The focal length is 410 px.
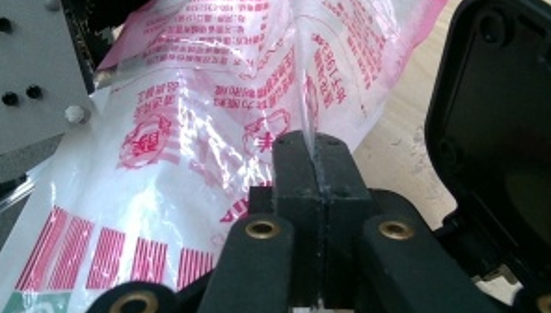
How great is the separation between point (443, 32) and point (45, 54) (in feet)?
0.91

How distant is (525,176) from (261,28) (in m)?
0.10

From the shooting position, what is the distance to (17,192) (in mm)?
1310

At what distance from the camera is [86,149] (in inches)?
5.60

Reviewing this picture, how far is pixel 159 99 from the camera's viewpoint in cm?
14.1

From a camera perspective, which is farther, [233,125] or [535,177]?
[233,125]

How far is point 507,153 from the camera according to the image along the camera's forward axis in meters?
0.11

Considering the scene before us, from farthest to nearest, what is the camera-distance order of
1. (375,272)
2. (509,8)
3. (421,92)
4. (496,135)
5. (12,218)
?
(12,218) > (421,92) > (496,135) > (509,8) > (375,272)

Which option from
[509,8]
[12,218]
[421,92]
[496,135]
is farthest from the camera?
[12,218]

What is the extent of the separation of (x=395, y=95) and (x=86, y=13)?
20.3 centimetres

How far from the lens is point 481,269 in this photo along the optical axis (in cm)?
13.5

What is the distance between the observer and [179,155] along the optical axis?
5.16 inches

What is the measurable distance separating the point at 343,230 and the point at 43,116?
0.10m

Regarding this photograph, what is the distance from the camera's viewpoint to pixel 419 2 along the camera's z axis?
0.15 meters

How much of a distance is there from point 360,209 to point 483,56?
0.199ft

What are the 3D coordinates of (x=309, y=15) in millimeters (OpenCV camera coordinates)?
(12, -49, 138)

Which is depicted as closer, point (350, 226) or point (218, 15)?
point (350, 226)

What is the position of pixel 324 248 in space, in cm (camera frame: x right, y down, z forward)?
(1.0, 1.8, 8.1)

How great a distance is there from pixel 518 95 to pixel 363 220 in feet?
0.18

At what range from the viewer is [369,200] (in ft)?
0.26

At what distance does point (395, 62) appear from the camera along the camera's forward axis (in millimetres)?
152

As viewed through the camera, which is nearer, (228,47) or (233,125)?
(233,125)

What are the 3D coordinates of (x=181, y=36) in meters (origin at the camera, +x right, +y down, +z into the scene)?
(-0.037, -0.047, 0.156)
